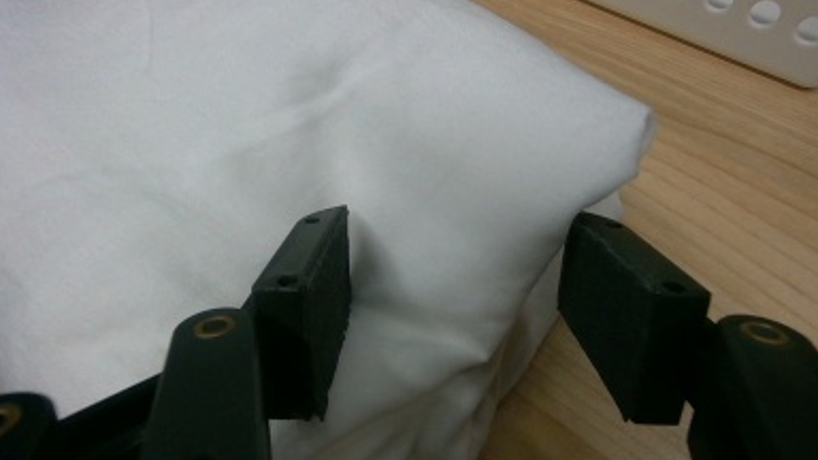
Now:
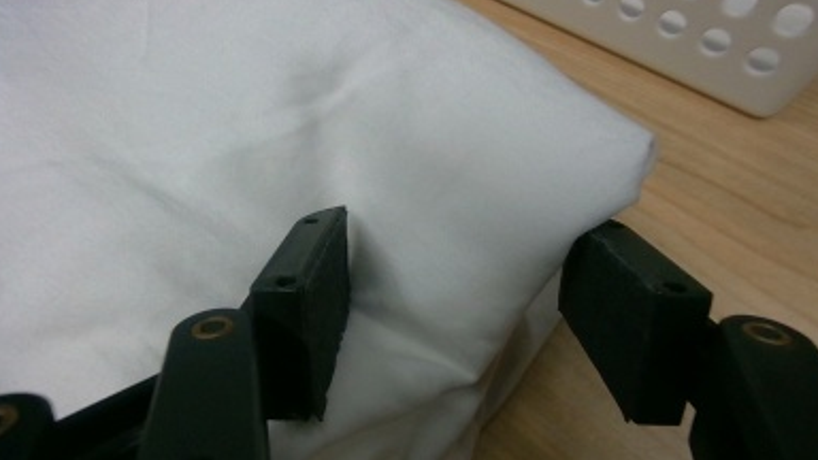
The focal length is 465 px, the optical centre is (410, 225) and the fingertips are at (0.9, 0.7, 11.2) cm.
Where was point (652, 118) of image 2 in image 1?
[700, 91]
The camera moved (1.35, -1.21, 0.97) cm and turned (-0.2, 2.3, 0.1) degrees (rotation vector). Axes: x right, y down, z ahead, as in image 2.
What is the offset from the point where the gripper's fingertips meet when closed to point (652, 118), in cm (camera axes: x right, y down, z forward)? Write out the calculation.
In image 1: (700, 91)
Lens distortion: small
Corrected for the turn = (700, 91) rotated by (0.2, -2.3, -0.1) degrees = (675, 92)
Parallax in y = 92 - 118 = -26 px
Pixels from centre = 92 - 225 = -133 px
Depth = (focal length · move down - pixels from centre · move ahead) / parallax = (465 · (-1.21) - (-133) · 0.97) / (-26) = (-562.65 - (-129.01)) / (-26) = -433.64 / (-26) = 16.7 cm
Right of the camera = (x - centre x) · depth / focal length = (652 - 410) · 16.7 / 465 = 8.7 cm
Down from the camera = (y - centre y) · depth / focal length = (118 - 225) · 16.7 / 465 = -3.8 cm
From the fingertips = (right, down, depth) - fingertips = (8.7, -3.8, 16.7) - (0.9, 0.7, 11.2) = (7.8, -4.5, 5.5) cm
Between the fingers? no
